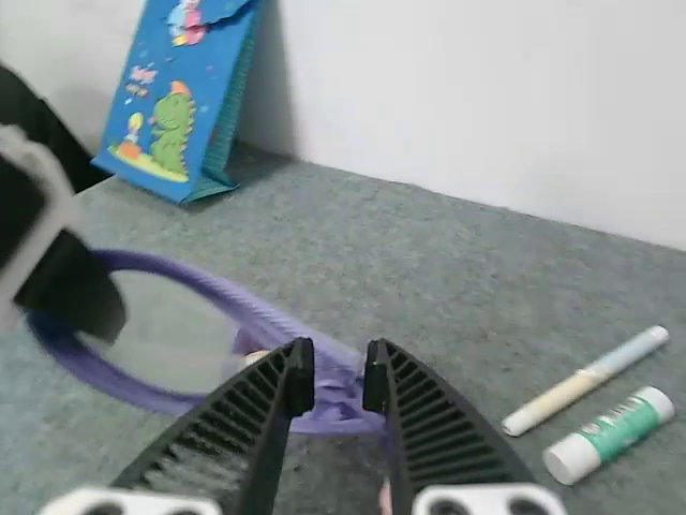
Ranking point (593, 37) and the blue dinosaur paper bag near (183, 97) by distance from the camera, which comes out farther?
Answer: blue dinosaur paper bag near (183, 97)
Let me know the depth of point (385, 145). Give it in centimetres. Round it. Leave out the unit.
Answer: 55
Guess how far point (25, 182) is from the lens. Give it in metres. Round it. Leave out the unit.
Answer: 0.12
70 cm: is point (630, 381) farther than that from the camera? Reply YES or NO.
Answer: NO
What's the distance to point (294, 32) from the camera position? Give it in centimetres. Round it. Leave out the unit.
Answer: 55
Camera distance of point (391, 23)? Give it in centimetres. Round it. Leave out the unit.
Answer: 47
